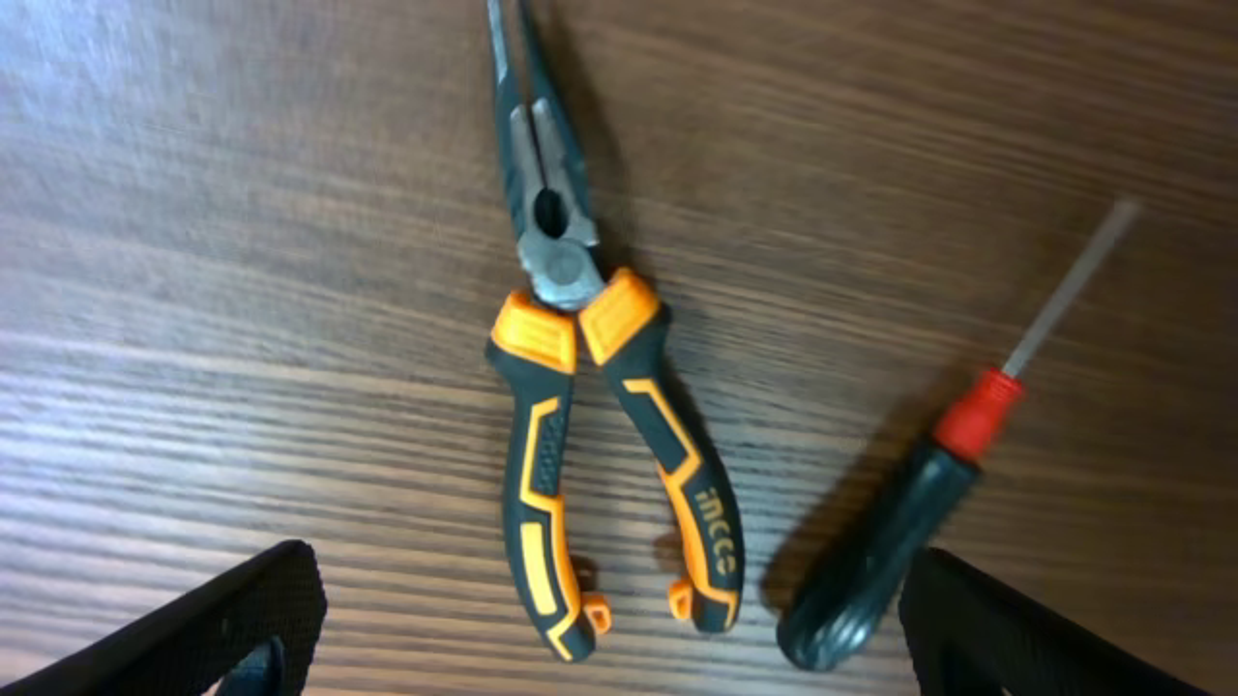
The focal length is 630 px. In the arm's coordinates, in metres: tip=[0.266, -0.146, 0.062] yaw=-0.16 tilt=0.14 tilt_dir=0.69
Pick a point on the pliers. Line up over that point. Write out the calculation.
Pliers: at (616, 308)
Spot straight below the gripper: (588, 392)
Gap right in the image ≈ 0.006 m
Gap up in the image ≈ 0.027 m
Image right, in the arm's axes = (cos(yaw), sin(yaw)) = (cos(-0.16), sin(-0.16)) = (0.987, -0.159)
Image up, in the arm's axes = (-sin(yaw), cos(yaw)) = (0.159, 0.987)
Move = gap right × image right + gap up × image up = 0.006 × (0.987, -0.159) + 0.027 × (0.159, 0.987) = (0.010, 0.026) m
Target = tip + move = (0.266, -0.146) + (0.010, 0.026) = (0.276, -0.120) m
Distance to move = √(0.010² + 0.026²) = 0.028 m
Lined up before moving (within 0.02 m)? 0.028 ≥ 0.02, so no
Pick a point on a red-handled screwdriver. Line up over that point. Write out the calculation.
Red-handled screwdriver: at (826, 625)
Spot straight below the gripper: (588, 392)
Gap right in the image ≈ 0.063 m
Gap up in the image ≈ -0.062 m
Image right, in the arm's axes = (cos(yaw), sin(yaw)) = (cos(-0.16), sin(-0.16)) = (0.987, -0.159)
Image up, in the arm's axes = (-sin(yaw), cos(yaw)) = (0.159, 0.987)
Move = gap right × image right + gap up × image up = 0.063 × (0.987, -0.159) + (-0.062) × (0.159, 0.987) = (0.052, -0.071) m
Target = tip + move = (0.266, -0.146) + (0.052, -0.071) = (0.318, -0.217) m
Distance to move = √(0.052² + (-0.071)²) = 0.088 m
Lined up before moving (within 0.02 m)? 0.088 ≥ 0.02, so no
